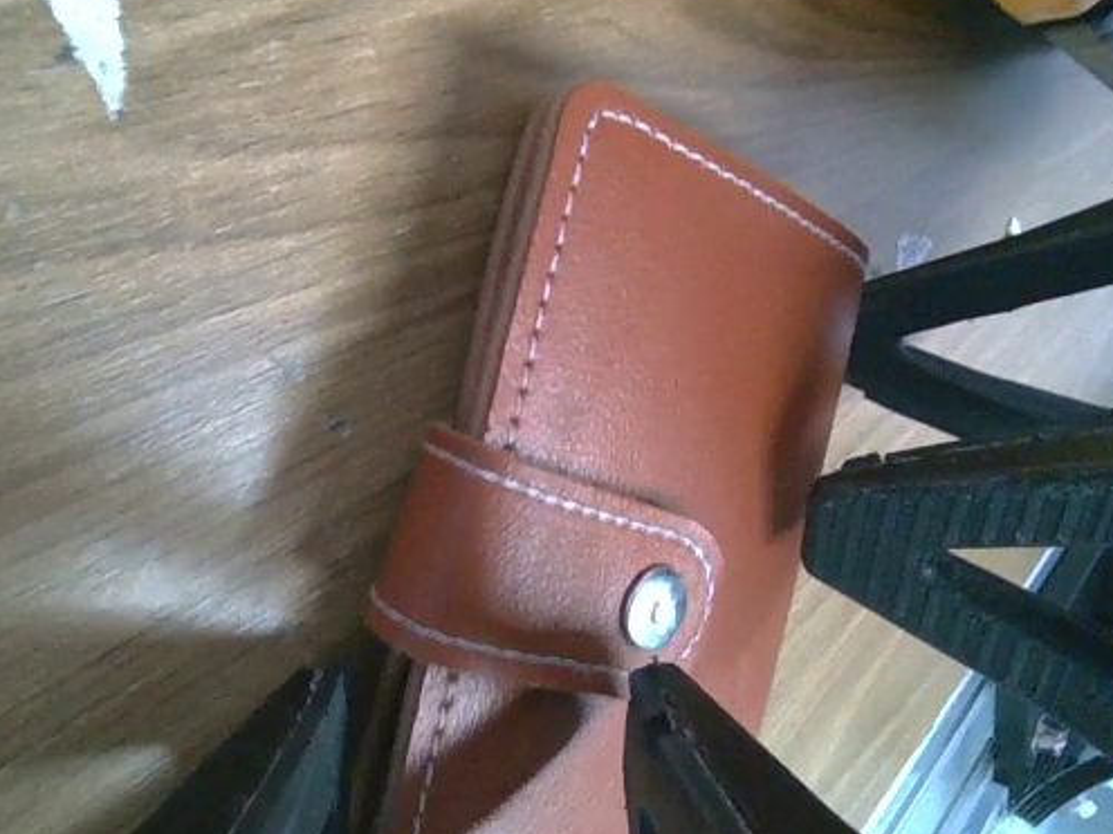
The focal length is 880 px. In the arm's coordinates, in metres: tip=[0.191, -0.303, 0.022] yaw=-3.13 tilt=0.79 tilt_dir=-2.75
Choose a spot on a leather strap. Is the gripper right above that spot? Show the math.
Leather strap: pixel (514, 566)
Where the gripper would land: (486, 721)
Offset right in the image: about -0.002 m
Offset up in the image: about 0.019 m
Image right, in the arm's axes = (cos(yaw), sin(yaw)) = (cos(-3.13), sin(-3.13)) = (-1.000, -0.012)
Image up, in the arm's axes = (-sin(yaw), cos(yaw)) = (0.012, -1.000)
Move = offset right * image right + offset up * image up = -0.002 * (-1.000, -0.012) + 0.019 * (0.012, -1.000) = (0.002, -0.019) m
Goal = tip + move = (0.191, -0.303) + (0.002, -0.019) = (0.193, -0.322) m
Length of the move = sqrt(0.002^2 + (-0.019)^2) = 0.019 m
Lined up (within 0.02 m)? 0.019 < 0.02, so yes
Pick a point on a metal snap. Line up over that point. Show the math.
Metal snap: pixel (654, 608)
Where the gripper would land: (486, 721)
Offset right in the image: about 0.016 m
Offset up in the image: about 0.011 m
Image right, in the arm's axes = (cos(yaw), sin(yaw)) = (cos(-3.13), sin(-3.13)) = (-1.000, -0.012)
Image up, in the arm's axes = (-sin(yaw), cos(yaw)) = (0.012, -1.000)
Move = offset right * image right + offset up * image up = 0.016 * (-1.000, -0.012) + 0.011 * (0.012, -1.000) = (-0.016, -0.011) m
Goal = tip + move = (0.191, -0.303) + (-0.016, -0.011) = (0.175, -0.314) m
Length of the move = sqrt((-0.016)^2 + (-0.011)^2) = 0.019 m
Lined up before the move (within 0.02 m)? 0.019 < 0.02, so yes
